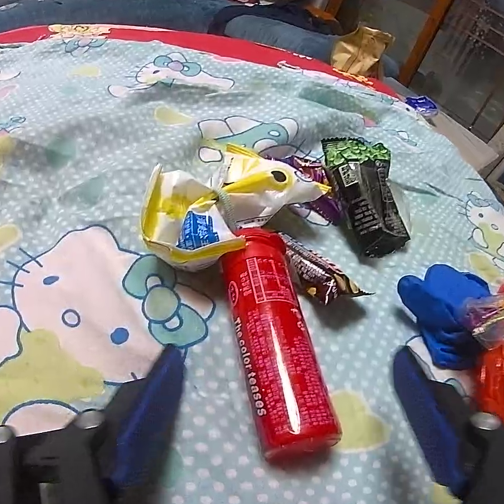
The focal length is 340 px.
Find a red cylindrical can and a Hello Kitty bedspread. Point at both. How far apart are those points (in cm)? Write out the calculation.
Red cylindrical can: pixel (293, 412), depth ≈ 10.0 cm
Hello Kitty bedspread: pixel (6, 288), depth ≈ 11.1 cm
Difference in the image plane ≈ 13.0 cm
Depth difference = 11.1 − 10.0 = 1.1 cm
Total distance = √(difference in the image plane² + depth difference²) = √(13.0² + 1.1²) = 13.0 cm
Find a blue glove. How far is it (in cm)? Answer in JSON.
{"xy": [435, 298], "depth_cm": 16.5}
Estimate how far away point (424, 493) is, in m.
0.112
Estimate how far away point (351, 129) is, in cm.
29.5
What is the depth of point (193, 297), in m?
0.142
